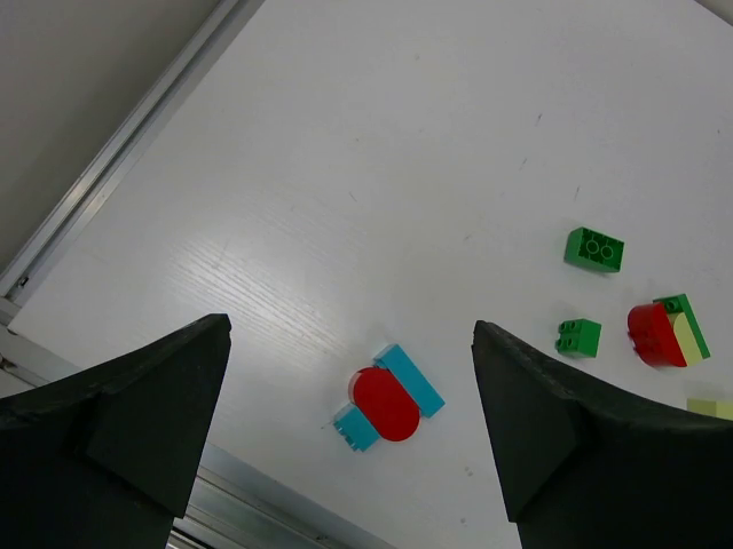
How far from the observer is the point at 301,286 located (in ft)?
1.29

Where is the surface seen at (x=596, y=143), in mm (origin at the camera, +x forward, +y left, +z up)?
(474, -244, 144)

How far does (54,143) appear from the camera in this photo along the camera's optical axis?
1.224 ft

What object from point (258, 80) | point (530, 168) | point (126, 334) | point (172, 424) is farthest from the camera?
point (530, 168)

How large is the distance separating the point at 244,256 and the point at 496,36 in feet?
1.16

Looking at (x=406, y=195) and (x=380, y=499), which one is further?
(x=406, y=195)

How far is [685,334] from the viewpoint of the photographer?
0.42 meters

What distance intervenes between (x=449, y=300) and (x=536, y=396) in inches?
12.79

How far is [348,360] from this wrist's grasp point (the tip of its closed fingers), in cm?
24.7

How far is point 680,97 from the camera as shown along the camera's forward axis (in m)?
0.51

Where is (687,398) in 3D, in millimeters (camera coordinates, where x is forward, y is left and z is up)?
(440, -318, -119)

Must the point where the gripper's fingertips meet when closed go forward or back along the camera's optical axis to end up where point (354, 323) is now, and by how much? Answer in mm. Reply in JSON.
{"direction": "forward", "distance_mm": 247}

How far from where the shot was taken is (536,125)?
465mm

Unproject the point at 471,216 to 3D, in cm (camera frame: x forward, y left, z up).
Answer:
(43.3, -10.1, 6.0)

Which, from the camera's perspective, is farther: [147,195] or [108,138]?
[108,138]

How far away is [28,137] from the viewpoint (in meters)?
0.35

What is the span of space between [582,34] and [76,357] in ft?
1.96

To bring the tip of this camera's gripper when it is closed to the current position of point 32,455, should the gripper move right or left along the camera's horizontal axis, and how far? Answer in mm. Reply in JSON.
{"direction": "left", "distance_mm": 42}

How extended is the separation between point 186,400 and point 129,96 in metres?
0.41

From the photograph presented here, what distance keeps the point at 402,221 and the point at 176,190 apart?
0.664ft

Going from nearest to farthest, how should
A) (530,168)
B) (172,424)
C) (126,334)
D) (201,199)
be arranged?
(172,424) < (126,334) < (201,199) < (530,168)

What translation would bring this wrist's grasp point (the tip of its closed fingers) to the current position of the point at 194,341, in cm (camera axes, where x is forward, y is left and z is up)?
(-2.8, 4.1, 0.0)

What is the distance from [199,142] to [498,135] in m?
0.29

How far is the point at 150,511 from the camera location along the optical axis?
98 millimetres

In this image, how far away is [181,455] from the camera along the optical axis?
113mm

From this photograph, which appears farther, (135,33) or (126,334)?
(135,33)

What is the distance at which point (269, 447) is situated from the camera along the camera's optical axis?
1.205 feet
